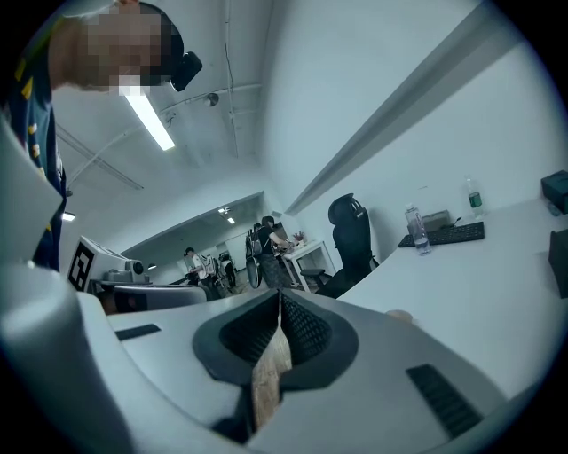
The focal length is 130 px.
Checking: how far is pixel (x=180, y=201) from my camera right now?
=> Around 91.7 in.
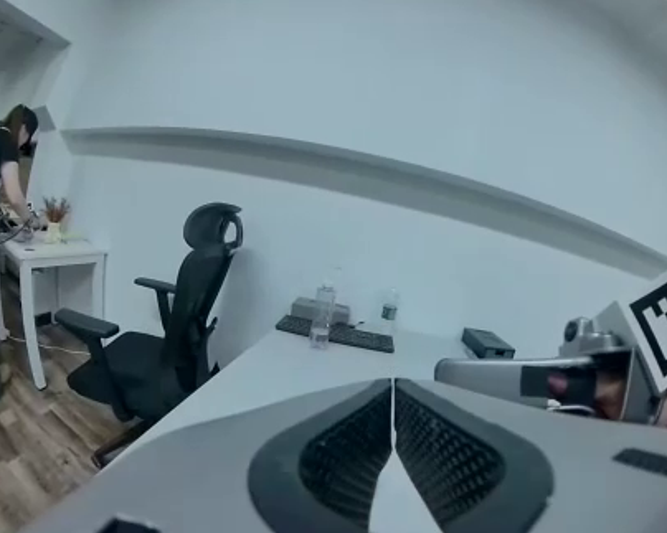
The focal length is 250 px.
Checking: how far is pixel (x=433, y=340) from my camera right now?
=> Around 40.2 in.
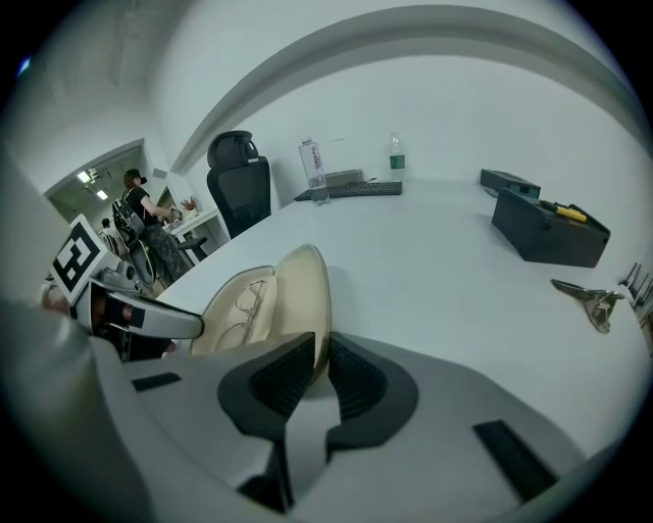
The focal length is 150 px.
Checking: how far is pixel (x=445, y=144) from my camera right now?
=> Around 18.1 in.
